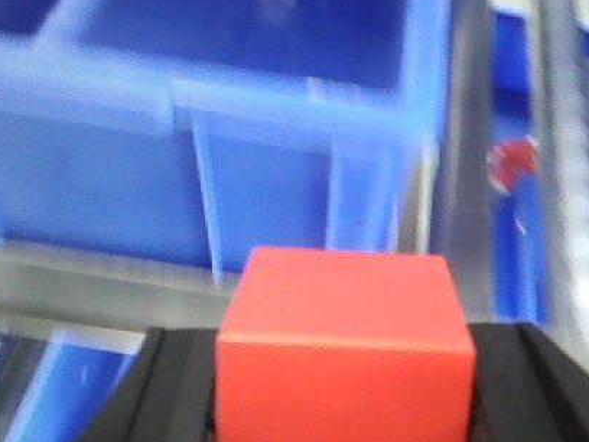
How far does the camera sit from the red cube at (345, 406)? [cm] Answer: 10
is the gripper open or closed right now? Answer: closed around something
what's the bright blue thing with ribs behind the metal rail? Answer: it looks like a plastic storage bin.
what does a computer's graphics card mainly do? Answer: renders images for the display
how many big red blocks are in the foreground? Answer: there's just one.
